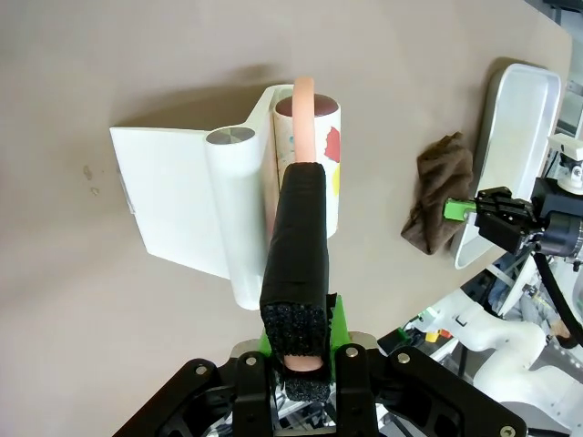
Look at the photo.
So how far away from us is pixel <473, 82> in this picture (cm)? Digits only. -> 34.6
Now determine: pixel <529, 397> or the pink handle at <305, 94>, which is farther from the camera? -> pixel <529, 397>
At what distance from the camera does pixel <271, 231> appear (cm)? Digits only. -> 18.1
I want the one farther from the camera, pixel <18, 293> or pixel <66, 116>. -> pixel <18, 293>
Say which is more distant from the camera: pixel <192, 140> or pixel <375, 262>. -> pixel <375, 262>
Now find how far pixel <473, 82> is from the pink handle at <305, 94>. Report lengths in cm. Digits only. -> 30.6
